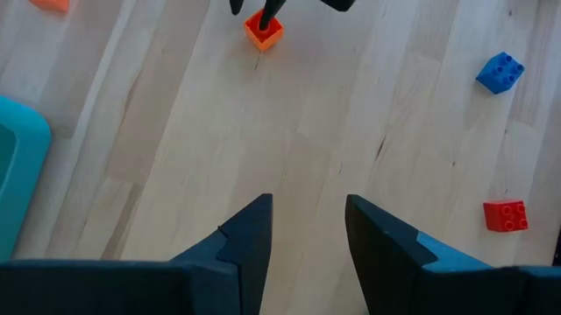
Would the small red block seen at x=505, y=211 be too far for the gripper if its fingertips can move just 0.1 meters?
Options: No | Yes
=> Yes
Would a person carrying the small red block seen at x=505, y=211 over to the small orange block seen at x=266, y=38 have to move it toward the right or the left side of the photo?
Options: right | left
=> left
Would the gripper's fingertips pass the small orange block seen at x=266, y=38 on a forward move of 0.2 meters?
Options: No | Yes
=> No
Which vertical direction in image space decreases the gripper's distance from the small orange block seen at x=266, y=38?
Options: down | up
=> up
